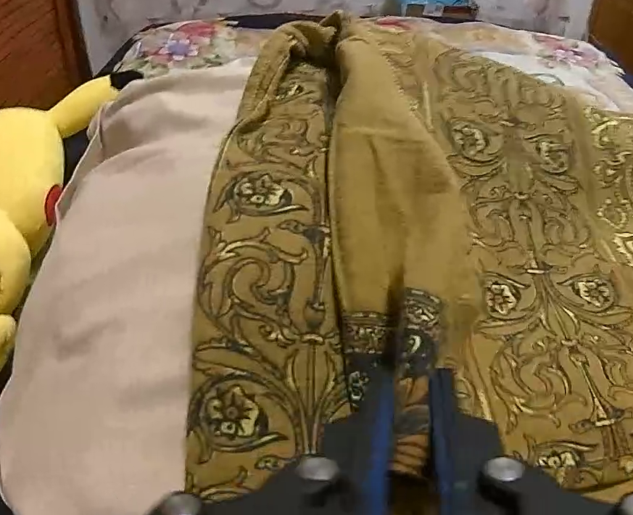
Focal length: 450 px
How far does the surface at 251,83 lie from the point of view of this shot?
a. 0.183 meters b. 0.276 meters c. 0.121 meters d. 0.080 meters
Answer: a
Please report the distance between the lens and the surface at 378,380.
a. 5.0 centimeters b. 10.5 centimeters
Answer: b
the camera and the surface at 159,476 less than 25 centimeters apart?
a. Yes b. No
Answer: a
